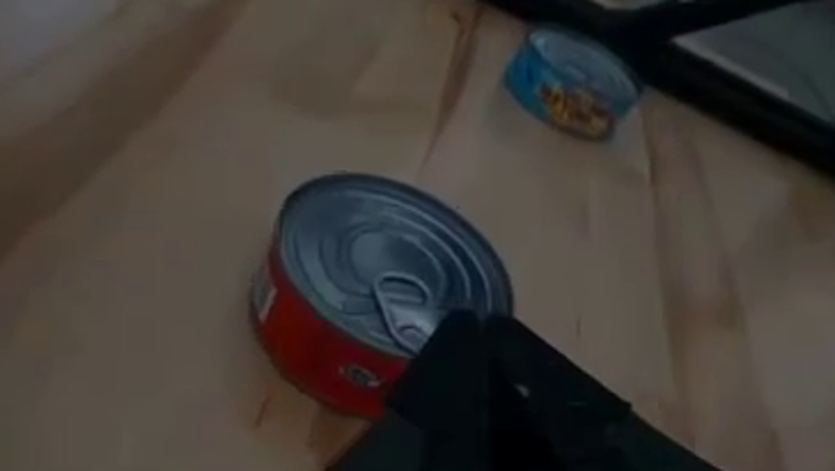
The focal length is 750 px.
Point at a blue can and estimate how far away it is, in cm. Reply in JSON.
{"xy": [572, 79], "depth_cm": 45.0}
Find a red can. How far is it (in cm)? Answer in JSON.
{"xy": [372, 286], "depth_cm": 23.5}
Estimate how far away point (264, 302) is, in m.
0.235
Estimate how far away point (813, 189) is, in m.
0.575
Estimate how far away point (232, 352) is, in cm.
23.3
